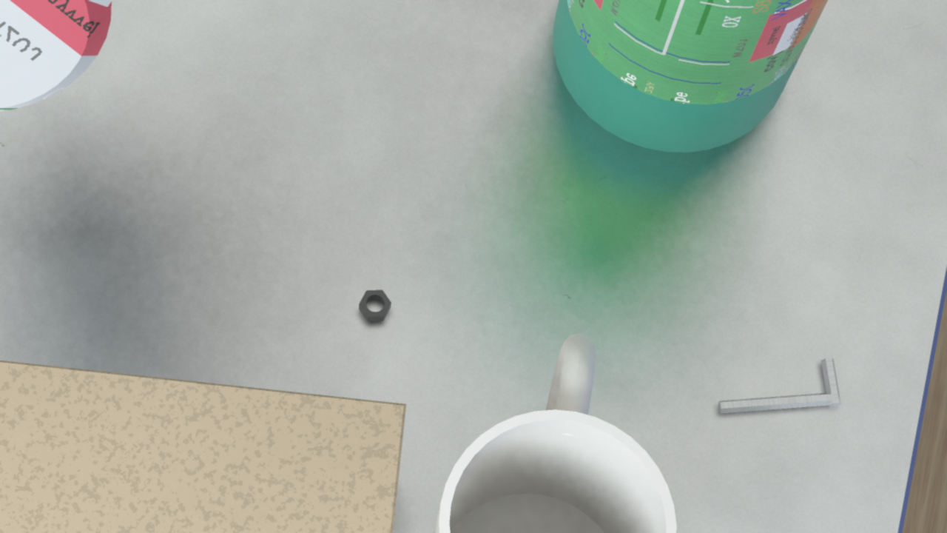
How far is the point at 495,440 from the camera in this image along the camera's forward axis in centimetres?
60.3

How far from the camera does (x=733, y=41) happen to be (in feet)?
2.150

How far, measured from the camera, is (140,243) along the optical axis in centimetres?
70.8

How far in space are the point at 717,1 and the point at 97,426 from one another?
22.7 cm

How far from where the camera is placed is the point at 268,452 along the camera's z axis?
0.602m

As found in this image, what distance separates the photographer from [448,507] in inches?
23.27

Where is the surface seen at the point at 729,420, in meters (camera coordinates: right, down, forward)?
(0.087, 0.052, 0.701)

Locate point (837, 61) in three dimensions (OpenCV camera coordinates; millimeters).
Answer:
(134, -75, 754)

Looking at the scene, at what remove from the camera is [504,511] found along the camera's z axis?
2.227 feet

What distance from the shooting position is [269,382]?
2.274 ft

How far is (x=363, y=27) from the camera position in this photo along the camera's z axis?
0.744 meters

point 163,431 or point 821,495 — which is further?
point 821,495

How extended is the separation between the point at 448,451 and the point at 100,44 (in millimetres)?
227

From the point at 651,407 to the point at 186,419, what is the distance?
174 millimetres

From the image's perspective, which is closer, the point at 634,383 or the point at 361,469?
the point at 361,469

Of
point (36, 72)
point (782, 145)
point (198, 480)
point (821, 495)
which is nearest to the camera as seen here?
point (36, 72)

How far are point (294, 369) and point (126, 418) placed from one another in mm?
102
